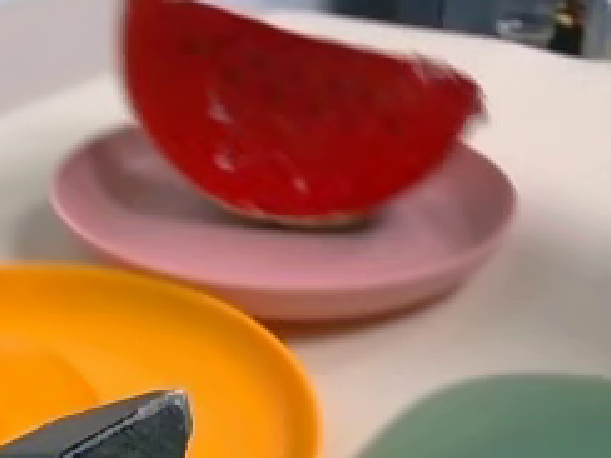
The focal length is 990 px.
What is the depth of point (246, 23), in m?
0.39
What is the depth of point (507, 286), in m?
0.40
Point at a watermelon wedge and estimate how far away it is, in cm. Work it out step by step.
Location: (296, 128)
Edges: (123, 78), (437, 164)
Apparent span = sqrt((437 - 123)**2 + (164 - 78)**2) = 326 px
Actual span ~ 13.1 cm
Distance = focal length * actual span / apparent span = 990 * 13.1 / 326 = 39.8 cm
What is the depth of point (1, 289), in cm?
34.2
